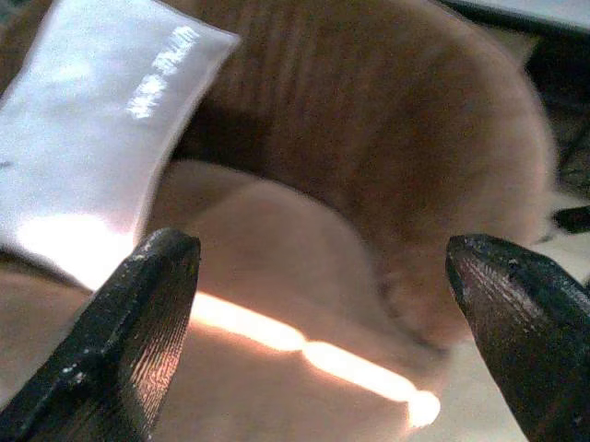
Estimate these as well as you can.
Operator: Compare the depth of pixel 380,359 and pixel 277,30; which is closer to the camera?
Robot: pixel 380,359
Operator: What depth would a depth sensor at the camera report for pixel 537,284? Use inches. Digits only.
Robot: 2.7
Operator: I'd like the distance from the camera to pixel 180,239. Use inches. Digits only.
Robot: 3.5
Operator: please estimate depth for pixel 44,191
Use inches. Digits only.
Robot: 17.4
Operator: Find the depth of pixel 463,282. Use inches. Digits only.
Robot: 3.7
